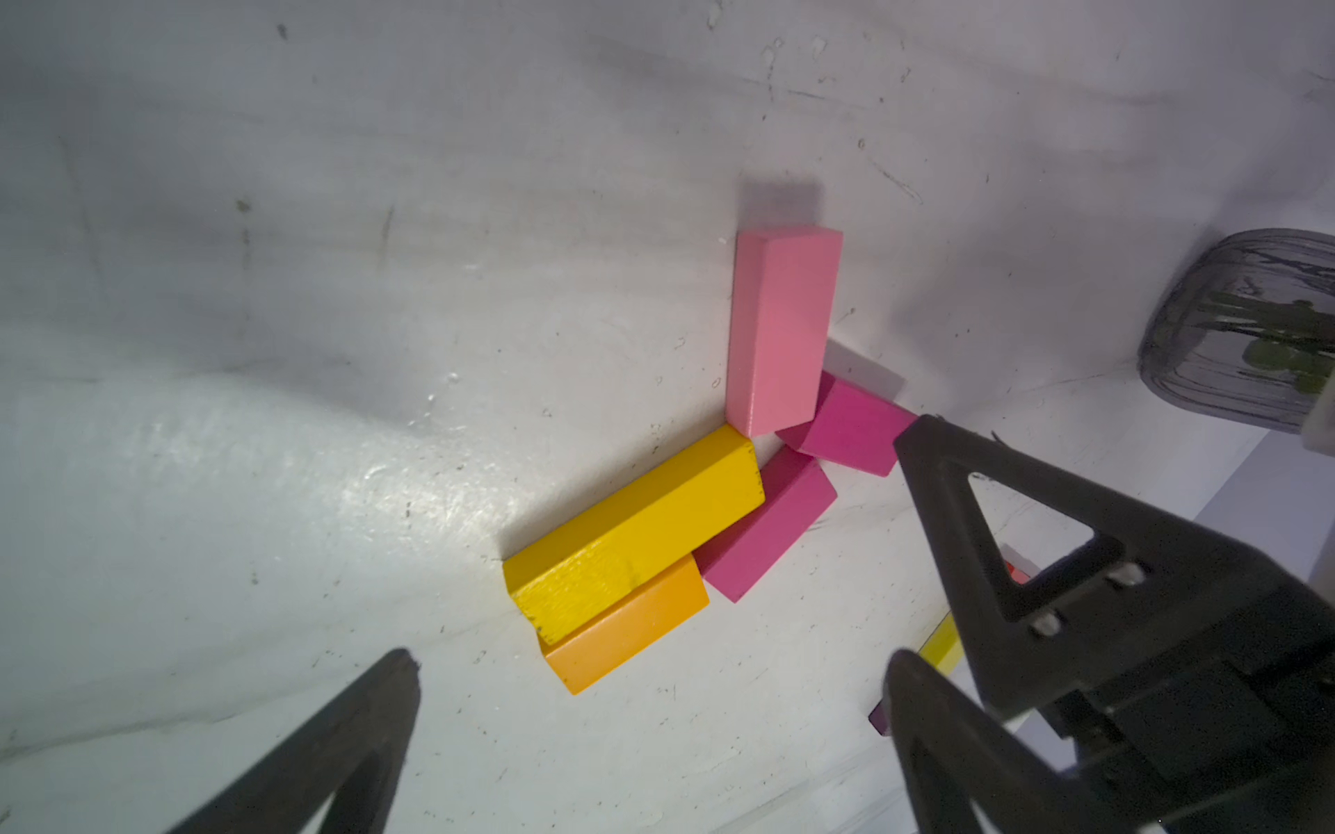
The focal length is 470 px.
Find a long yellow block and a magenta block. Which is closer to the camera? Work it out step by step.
Long yellow block: pixel (633, 534), depth ≈ 15.1 cm
Magenta block: pixel (744, 551), depth ≈ 17.9 cm
Comparison: 15.1 < 17.9
Answer: long yellow block
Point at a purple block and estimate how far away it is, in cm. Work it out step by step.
Pixel: (855, 427)
Opposite edges: (830, 460), (864, 390)
Size in pixels = √((864 − 830)² + (460 − 390)²) = 78 px
Physical size ≈ 2.8 cm
Distance = focal length × physical size ÷ size in pixels = 470 × 2.8 ÷ 78 = 16.9 cm
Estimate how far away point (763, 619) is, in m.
0.232
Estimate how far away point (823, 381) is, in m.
0.167
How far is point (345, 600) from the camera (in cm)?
13.3
